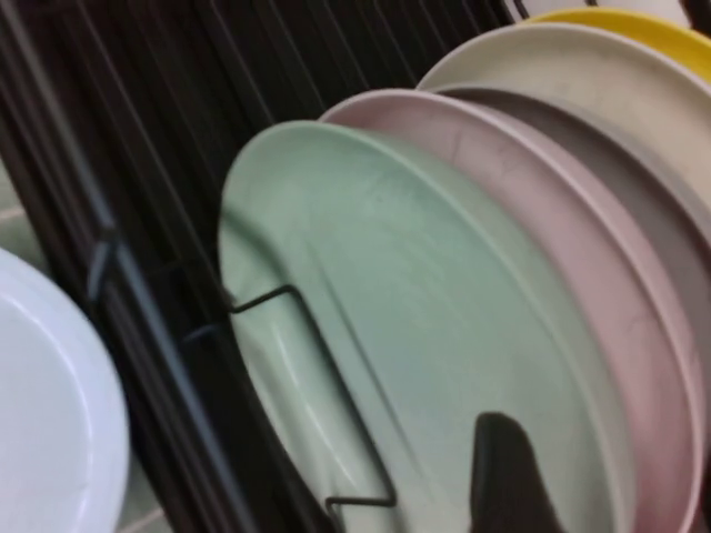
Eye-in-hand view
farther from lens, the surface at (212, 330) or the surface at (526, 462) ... surface at (212, 330)
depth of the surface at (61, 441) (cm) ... 29.3
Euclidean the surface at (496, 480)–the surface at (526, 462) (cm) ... 0.8
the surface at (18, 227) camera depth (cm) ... 32.2
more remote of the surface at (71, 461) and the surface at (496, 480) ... surface at (71, 461)
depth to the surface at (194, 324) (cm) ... 32.2
